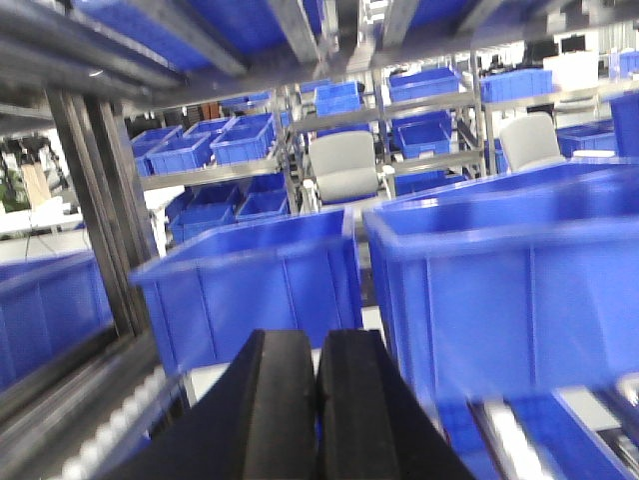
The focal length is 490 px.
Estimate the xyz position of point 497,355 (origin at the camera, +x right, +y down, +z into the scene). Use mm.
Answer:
(197, 143, 517)

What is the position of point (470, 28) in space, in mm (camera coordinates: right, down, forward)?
(281, -327, 861)

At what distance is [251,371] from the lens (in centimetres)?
9.7

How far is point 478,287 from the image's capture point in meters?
0.499

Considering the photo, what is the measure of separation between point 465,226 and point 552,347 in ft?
1.204

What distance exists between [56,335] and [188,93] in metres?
0.497

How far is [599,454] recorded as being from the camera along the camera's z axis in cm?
89.4

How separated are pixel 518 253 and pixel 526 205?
400 mm

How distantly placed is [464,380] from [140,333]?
55.8 centimetres

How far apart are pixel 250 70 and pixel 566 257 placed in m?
0.637

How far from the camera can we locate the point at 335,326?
2.351ft

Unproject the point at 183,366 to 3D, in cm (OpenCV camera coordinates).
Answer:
(-18.9, 22.5, 75.0)

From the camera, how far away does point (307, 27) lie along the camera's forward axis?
754mm

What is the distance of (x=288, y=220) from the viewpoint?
1.012 m

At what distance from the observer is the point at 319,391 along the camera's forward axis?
94 mm

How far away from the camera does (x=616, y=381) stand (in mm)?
515

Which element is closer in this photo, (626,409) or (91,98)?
(626,409)

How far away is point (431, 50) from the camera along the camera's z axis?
88.9cm

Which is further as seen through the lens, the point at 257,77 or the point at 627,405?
the point at 257,77

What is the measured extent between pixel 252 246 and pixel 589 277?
65.3 cm
